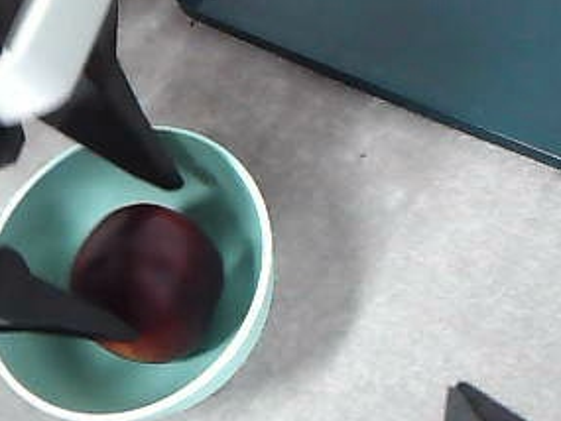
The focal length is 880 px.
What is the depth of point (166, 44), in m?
0.447
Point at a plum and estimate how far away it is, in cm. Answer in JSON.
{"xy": [144, 278], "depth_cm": 32.4}
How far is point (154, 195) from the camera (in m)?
0.379
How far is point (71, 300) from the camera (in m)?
0.300
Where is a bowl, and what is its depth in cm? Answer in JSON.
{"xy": [237, 227], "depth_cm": 36.4}
